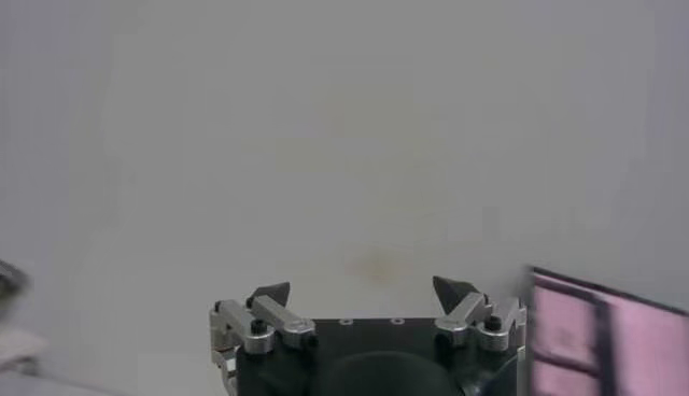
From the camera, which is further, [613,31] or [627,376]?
[613,31]

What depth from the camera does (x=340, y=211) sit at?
0.680m

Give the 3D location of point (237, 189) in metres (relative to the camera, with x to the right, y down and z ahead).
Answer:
(-0.205, -0.027, 0.661)

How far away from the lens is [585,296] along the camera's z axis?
2.202ft

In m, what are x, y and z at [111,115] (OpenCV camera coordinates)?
(-0.435, -0.164, 0.648)

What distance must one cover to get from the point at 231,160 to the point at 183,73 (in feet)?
0.629

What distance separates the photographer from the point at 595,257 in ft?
2.377

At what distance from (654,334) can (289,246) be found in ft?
2.333

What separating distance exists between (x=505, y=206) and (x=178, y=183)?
25.07 inches

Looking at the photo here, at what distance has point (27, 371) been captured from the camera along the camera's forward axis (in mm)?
576

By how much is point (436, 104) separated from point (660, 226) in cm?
54.5

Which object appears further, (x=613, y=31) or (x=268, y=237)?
(x=613, y=31)

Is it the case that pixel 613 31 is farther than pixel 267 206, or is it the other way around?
pixel 613 31

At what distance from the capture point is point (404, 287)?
67.8 cm

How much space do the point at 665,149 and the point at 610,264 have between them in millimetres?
288

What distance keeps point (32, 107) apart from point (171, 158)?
260mm

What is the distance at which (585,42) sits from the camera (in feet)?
2.465

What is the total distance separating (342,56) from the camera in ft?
2.304

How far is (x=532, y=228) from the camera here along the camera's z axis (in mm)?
718

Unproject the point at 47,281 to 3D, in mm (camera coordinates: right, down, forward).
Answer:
(-515, 132, 604)

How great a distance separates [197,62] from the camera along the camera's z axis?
0.674m
